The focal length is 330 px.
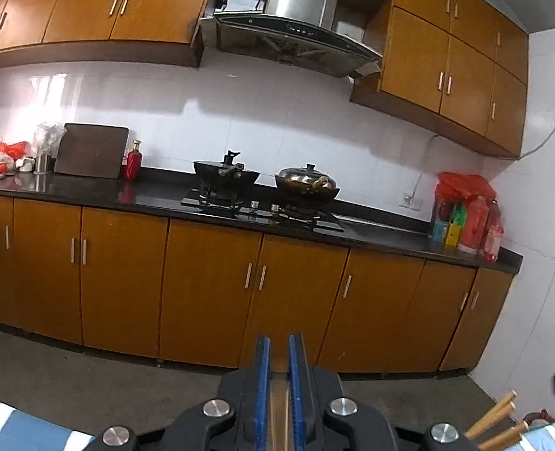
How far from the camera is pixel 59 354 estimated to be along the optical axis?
1.216 metres

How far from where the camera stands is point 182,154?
172.5 cm

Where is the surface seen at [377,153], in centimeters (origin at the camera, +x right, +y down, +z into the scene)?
(60.8, -45.3, 190.3)

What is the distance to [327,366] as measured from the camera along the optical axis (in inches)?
59.03

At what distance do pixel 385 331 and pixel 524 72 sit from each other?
1980 millimetres

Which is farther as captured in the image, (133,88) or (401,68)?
(133,88)

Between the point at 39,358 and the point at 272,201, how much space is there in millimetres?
1397

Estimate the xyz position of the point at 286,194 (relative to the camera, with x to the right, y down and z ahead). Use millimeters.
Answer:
(42, -151, 1568)

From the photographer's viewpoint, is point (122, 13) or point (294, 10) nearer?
point (122, 13)

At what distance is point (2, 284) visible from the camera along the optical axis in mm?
1129

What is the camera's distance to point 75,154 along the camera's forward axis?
154.8 cm

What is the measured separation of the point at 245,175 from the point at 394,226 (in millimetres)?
1078

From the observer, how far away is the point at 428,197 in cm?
201.4

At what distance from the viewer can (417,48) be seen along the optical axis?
1.433 m

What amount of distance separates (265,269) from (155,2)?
4.451 feet

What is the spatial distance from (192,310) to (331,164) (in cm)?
113.0

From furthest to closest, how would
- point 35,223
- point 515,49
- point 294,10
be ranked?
1. point 515,49
2. point 294,10
3. point 35,223

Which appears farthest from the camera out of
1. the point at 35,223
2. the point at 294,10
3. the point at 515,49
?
the point at 515,49

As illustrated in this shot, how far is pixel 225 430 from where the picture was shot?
6.5 centimetres

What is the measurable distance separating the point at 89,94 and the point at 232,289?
140.5cm

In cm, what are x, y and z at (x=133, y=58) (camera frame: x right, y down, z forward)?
(-77.5, -93.6, 149.0)

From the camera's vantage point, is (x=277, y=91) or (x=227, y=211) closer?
(x=227, y=211)

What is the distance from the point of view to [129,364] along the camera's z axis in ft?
4.353
